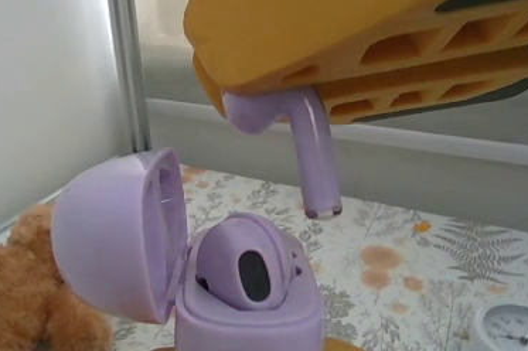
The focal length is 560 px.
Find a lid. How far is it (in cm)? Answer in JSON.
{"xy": [119, 215], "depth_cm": 7.2}
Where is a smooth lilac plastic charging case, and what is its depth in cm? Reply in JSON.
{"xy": [238, 286], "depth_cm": 6.9}
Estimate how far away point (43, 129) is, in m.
0.830
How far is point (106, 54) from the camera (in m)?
0.915
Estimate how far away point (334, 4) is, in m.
0.073
